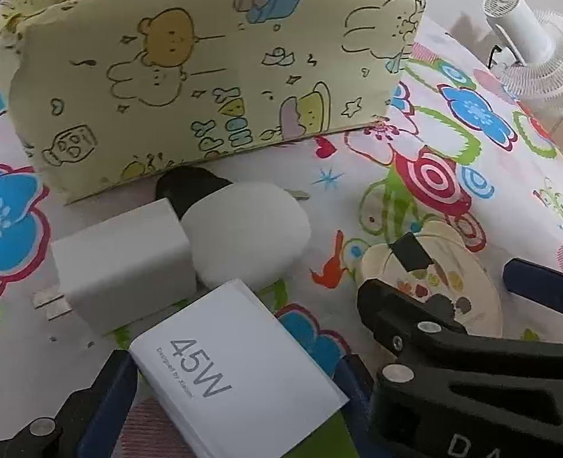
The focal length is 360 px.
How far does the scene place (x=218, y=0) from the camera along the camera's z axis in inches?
4.14

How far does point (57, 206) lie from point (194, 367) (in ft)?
0.38

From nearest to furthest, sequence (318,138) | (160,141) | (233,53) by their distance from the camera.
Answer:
(233,53)
(160,141)
(318,138)

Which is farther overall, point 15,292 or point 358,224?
point 358,224

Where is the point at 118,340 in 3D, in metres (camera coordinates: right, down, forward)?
(-0.063, 0.043, 0.125)

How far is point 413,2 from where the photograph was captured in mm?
144

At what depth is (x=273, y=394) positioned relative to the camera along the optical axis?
93 millimetres

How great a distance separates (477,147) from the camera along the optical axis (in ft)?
0.79

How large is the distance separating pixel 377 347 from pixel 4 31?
18.1 centimetres

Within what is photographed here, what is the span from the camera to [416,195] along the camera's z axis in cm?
19.7

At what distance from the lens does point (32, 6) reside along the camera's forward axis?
0.13 metres

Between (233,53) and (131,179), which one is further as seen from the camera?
(131,179)

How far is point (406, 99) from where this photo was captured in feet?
0.84

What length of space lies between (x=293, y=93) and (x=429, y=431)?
0.15 meters

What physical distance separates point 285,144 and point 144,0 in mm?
120

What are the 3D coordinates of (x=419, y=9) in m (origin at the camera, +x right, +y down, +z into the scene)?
(0.074, -0.114, 0.150)

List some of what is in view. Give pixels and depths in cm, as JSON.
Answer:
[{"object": "black key fob", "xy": [182, 184], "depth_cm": 16.5}, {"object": "white cube charger", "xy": [124, 276], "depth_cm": 10.4}, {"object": "white rounded case", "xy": [245, 240], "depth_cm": 14.0}, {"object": "yellow cartoon fabric box", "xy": [204, 88], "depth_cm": 13.8}]

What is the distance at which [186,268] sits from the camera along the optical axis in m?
0.12
